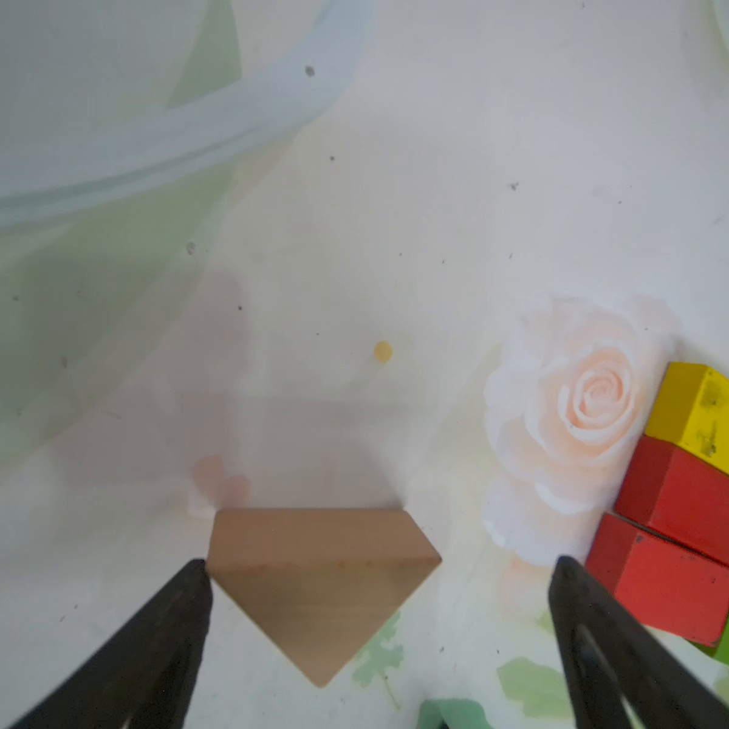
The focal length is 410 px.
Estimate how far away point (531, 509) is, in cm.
14.9
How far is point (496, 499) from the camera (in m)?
0.144
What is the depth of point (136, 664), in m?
0.068
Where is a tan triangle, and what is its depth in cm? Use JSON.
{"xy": [321, 586], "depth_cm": 9.7}
